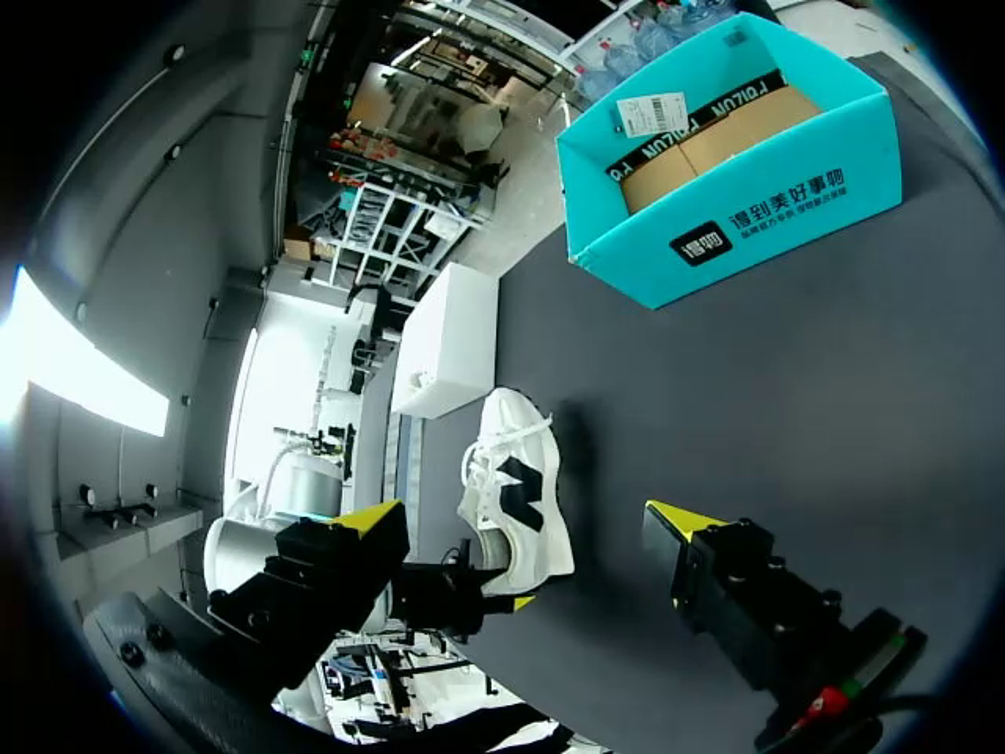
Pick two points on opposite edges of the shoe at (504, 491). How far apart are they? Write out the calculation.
Actual size ≈ 12.5 cm
Opposite edges: (461, 497), (556, 485)
Apparent size = sqrt((556 - 461)^2 + (497 - 485)^2) = 96 px
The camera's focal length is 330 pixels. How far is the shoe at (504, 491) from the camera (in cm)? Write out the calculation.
Distance = focal length * actual size / apparent size = 330 * 12.5 / 96 = 43.0 cm
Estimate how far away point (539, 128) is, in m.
2.77
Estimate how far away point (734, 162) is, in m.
0.18
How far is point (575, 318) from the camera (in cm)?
55.6
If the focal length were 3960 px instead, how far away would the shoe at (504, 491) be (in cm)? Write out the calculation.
Distance = focal length * actual size / apparent size = 3960 * 12.5 / 96 = 515.6 cm
